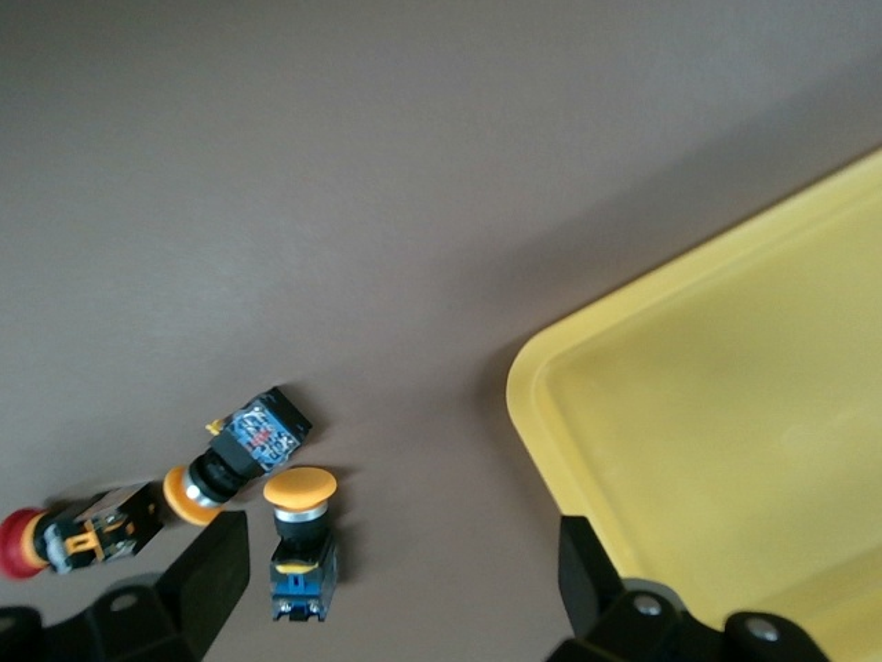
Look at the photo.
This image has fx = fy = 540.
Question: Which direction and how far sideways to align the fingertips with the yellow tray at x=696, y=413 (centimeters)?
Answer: 15.6 cm right.

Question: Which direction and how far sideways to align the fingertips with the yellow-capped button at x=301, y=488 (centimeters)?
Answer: 6.6 cm left.

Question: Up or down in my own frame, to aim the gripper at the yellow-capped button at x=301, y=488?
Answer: Down.

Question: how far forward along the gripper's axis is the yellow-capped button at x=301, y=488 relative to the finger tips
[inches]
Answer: ~4.8 in.

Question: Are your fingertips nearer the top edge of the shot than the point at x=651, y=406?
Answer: No.

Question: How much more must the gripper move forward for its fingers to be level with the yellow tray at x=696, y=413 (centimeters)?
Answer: ~13.8 cm.

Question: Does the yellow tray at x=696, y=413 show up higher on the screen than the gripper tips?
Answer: Yes.

